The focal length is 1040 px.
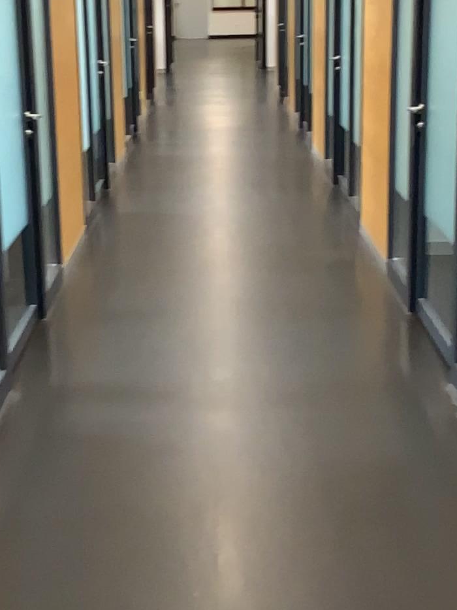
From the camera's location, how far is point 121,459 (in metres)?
3.67

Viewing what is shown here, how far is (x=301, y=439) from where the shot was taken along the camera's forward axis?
12.5 feet

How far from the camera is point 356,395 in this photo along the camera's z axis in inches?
164

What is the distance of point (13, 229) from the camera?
4.22m

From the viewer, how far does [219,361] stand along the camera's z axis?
454 cm

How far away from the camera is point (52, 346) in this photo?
4.72m

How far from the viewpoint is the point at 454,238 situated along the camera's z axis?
485 cm
